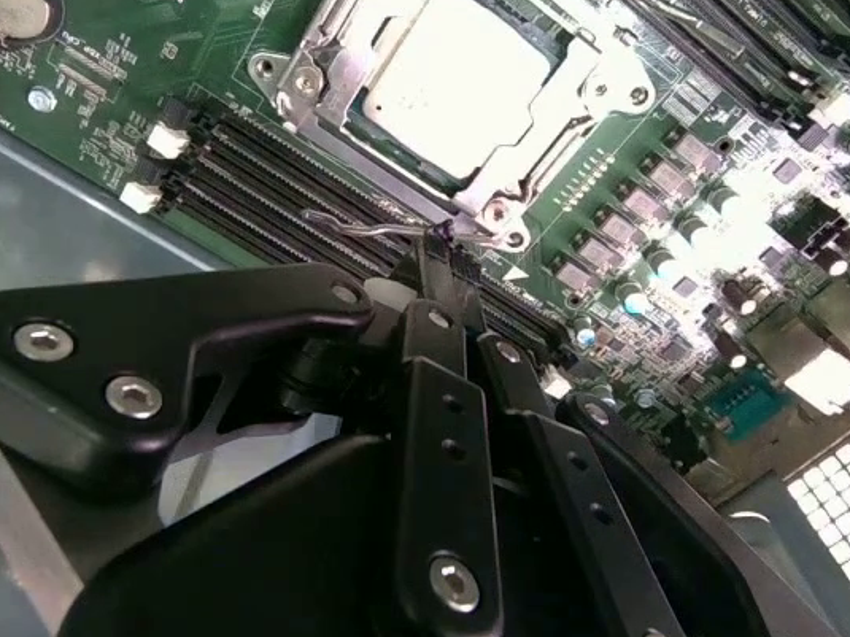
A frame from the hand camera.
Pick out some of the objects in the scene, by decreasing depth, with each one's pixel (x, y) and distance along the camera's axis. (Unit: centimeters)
1. cylindrical capacitor: [647, 397]; 23.5 cm
2. cylindrical capacitor: [726, 347]; 22.0 cm
3. cylindrical capacitor: [583, 329]; 21.5 cm
4. cylindrical capacitor: [629, 294]; 20.8 cm
5. cylindrical capacitor: [736, 296]; 20.7 cm
6. cylindrical capacitor: [663, 262]; 20.1 cm
7. cylindrical capacitor: [828, 259]; 19.7 cm
8. cylindrical capacitor: [699, 235]; 19.5 cm
9. cylindrical capacitor: [726, 202]; 19.0 cm

